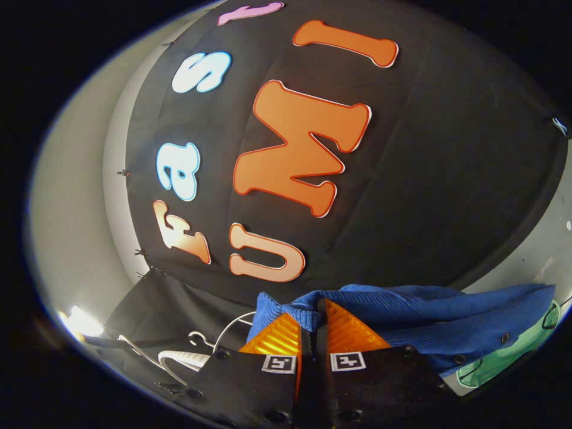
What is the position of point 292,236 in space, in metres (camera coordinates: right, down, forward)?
(0.022, 0.080, 0.618)

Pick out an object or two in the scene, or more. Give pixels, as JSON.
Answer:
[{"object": "blue garment", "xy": [433, 310]}, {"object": "green laundry hamper", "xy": [516, 352]}, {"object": "white hanger", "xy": [183, 357]}]

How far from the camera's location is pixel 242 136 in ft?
1.615

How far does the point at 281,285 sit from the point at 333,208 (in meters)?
0.472

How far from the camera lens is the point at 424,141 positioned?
0.382 m

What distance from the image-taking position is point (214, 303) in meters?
0.913

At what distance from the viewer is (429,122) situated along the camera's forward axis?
34.8 centimetres

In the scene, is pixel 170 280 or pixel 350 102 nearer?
pixel 350 102

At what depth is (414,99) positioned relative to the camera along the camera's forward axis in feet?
1.073

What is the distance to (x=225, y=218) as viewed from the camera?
64.0cm

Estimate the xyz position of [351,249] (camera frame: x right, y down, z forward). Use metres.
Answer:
(0.222, 0.139, 0.616)

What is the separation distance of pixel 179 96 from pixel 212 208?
1.597ft

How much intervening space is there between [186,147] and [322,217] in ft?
1.724

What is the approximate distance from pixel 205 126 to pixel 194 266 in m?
0.714

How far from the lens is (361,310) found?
13.3 cm

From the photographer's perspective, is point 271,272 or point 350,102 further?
point 271,272

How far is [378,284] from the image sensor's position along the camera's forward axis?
0.686 m
